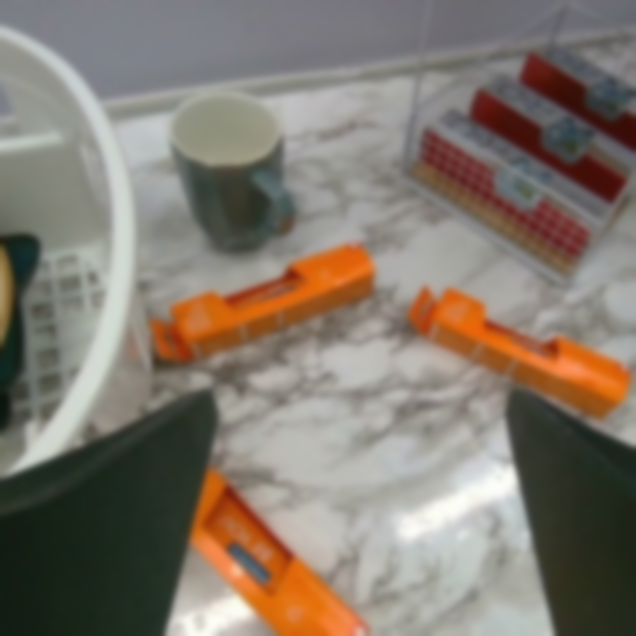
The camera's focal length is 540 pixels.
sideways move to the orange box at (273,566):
Left 6 centimeters.
